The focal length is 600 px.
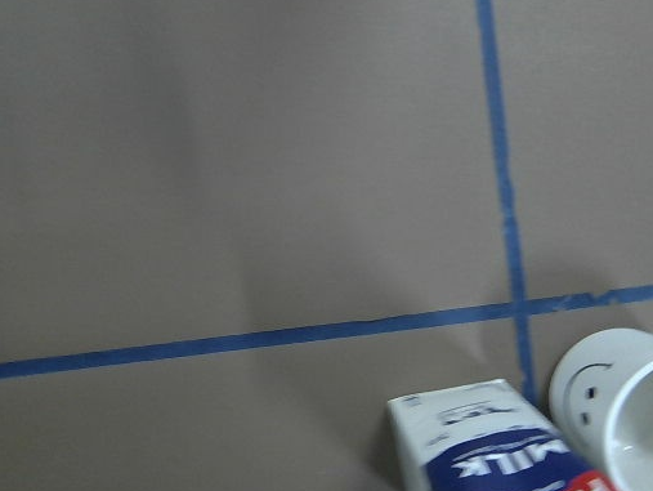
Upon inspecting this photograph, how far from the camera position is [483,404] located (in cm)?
35.2

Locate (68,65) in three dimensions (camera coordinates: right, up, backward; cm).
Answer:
(-16.2, 11.3, -38.8)

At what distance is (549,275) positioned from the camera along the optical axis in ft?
1.28

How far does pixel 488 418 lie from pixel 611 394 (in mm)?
70

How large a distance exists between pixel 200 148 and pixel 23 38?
12.8 centimetres

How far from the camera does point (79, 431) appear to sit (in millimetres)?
399

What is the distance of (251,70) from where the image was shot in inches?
15.23

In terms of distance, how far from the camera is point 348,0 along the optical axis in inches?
15.15

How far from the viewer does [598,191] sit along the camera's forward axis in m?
0.39

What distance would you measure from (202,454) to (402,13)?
0.32 m

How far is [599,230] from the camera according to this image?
391mm

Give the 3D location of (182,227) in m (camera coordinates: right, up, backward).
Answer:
(-0.093, 0.011, -0.392)

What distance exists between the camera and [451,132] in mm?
388

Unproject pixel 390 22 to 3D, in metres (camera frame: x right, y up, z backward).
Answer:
(0.041, 0.141, -0.385)

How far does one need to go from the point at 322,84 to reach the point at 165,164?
0.11 metres

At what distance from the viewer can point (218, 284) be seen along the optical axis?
39.3cm

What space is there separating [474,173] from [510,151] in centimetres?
2.7

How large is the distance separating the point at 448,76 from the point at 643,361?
20.8 centimetres
